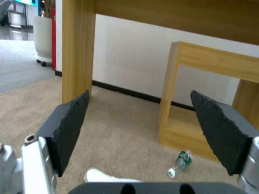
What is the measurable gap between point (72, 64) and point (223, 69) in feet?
3.07

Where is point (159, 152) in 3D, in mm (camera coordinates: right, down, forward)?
(185, 258, 796)

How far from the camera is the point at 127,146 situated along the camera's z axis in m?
0.79

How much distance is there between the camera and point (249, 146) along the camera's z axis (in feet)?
0.25

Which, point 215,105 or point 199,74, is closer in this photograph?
point 215,105

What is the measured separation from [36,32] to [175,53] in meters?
1.84

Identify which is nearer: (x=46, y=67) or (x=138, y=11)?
(x=138, y=11)

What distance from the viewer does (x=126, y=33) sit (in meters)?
1.40

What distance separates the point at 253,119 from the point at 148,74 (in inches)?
34.99

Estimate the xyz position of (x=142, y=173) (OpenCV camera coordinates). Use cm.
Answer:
(6.4, 28.9, 64.9)

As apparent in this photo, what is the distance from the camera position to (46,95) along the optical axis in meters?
1.14

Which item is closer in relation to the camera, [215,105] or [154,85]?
[215,105]

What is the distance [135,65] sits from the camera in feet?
4.75

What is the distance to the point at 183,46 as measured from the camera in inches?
28.13

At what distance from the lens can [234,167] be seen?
81mm

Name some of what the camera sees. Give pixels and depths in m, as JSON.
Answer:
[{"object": "crushed bottle", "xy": [183, 162], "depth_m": 0.678}]

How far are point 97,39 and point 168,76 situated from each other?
3.011 feet

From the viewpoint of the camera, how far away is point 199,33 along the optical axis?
1.03 m
